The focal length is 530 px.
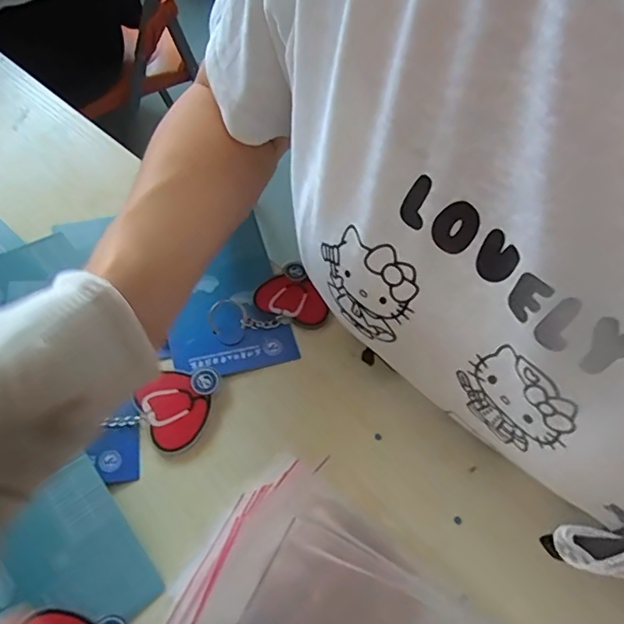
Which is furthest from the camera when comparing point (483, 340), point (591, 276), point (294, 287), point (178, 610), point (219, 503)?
point (294, 287)

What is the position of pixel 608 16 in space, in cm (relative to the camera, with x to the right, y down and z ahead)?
(7.7, -7.7, 14.5)

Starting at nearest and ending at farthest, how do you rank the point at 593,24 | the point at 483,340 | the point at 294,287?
the point at 593,24, the point at 483,340, the point at 294,287

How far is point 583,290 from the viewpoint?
183mm

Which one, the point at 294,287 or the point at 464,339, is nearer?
the point at 464,339

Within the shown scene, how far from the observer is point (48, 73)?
3.053ft

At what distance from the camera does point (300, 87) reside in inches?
9.19

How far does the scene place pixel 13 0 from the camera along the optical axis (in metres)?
0.830

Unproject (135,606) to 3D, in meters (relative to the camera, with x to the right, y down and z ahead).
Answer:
(-0.087, 0.144, 0.250)

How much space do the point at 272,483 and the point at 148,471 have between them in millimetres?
70

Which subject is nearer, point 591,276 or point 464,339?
point 591,276

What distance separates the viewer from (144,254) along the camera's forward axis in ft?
0.775

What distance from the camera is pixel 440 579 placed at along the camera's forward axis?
27.1 cm

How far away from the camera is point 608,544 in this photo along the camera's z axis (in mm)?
211

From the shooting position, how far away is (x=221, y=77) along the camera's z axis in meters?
0.305

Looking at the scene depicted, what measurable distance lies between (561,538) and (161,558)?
0.186 m

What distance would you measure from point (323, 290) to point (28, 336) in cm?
14.2

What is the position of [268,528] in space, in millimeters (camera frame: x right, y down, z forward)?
(-24, 113, 275)

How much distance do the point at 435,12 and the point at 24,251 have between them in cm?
30.3

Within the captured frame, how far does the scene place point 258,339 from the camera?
33.7 centimetres

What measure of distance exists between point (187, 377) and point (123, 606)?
12.3 centimetres

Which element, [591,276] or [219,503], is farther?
[219,503]
